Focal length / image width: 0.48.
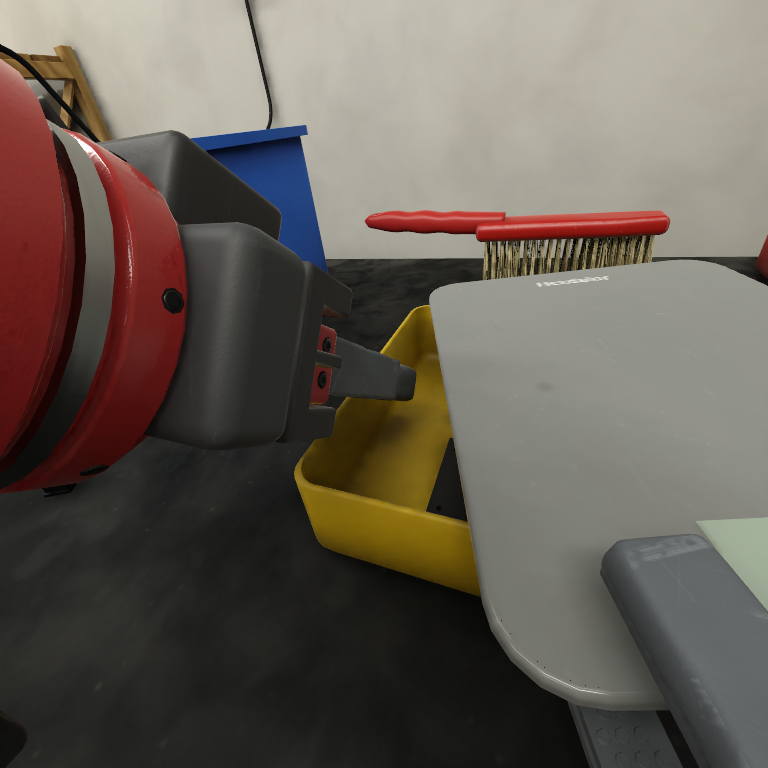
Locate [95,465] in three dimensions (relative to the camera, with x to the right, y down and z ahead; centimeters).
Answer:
(-4.8, 1.4, 6.4)

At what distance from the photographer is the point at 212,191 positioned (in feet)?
0.28

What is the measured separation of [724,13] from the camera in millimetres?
607

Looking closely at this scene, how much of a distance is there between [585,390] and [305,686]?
0.14 meters

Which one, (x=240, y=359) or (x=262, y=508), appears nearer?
(x=240, y=359)

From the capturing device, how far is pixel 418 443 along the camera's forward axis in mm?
218

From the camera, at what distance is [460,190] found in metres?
0.89

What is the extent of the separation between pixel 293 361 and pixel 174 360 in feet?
0.07

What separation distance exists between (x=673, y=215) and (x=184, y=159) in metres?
0.97

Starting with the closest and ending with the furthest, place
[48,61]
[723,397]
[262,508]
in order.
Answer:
[723,397] → [262,508] → [48,61]

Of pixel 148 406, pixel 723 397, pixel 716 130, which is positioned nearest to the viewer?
pixel 148 406

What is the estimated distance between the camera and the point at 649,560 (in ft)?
0.21

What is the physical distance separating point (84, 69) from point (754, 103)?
5.077ft

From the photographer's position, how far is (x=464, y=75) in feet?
2.52

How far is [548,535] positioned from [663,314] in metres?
0.14

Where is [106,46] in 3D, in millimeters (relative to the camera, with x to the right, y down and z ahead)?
(-717, -872, 1001)

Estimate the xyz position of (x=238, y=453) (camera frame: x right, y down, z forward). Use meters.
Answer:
(-0.088, 0.042, 0.234)

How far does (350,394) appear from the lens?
12.8 centimetres

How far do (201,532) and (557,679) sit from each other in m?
0.17

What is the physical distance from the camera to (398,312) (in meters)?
0.38

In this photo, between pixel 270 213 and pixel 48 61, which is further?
pixel 48 61

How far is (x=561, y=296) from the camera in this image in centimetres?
21.4

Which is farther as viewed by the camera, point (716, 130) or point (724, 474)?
point (716, 130)
